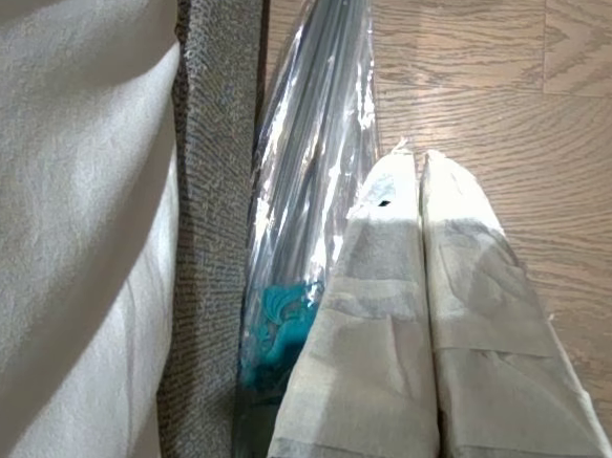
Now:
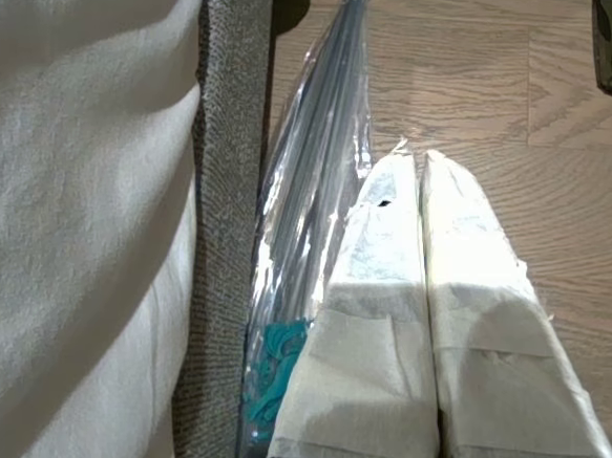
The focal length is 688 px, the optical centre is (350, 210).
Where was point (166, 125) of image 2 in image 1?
[138, 97]
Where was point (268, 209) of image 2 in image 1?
[265, 163]
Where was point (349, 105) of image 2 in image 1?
[351, 50]
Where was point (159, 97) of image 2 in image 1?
[127, 66]
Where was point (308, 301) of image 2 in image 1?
[308, 263]
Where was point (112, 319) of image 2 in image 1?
[74, 337]
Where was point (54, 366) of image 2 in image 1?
out of view
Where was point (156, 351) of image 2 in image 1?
[131, 362]
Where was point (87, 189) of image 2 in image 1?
[32, 194]
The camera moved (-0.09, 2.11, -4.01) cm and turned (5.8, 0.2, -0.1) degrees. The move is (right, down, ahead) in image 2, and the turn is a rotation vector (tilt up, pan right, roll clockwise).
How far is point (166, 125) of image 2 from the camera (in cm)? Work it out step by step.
Same point in image 1: (138, 97)
Lens distortion: small
With the camera's turn undone = (138, 97) rotated by (-5.8, -0.2, 0.1) degrees = (138, 167)
Shift in y = 167 - 125 = 42 px
Pixels from centre = 167 - 210 = -43 px
Depth = (focal length * move down - pixels from centre * move ahead) / shift = (688 * 2.11 - (-43) * (-4.01)) / 42 = (1451.68 - 172.43) / 42 = 1279.25 / 42 = 30.5 cm
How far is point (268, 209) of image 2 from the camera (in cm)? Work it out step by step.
Same point in image 1: (265, 163)
Lens distortion: small
With the camera's turn undone = (265, 163) rotated by (-5.8, -0.2, 0.1) degrees = (263, 233)
Shift in y = 233 - 209 = 24 px
Pixels from centre = 233 - 210 = 23 px
Depth = (focal length * move down - pixels from centre * move ahead) / shift = (688 * 2.11 - 23 * (-4.01)) / 24 = (1451.68 - (-92.23)) / 24 = 1543.91 / 24 = 64.3 cm
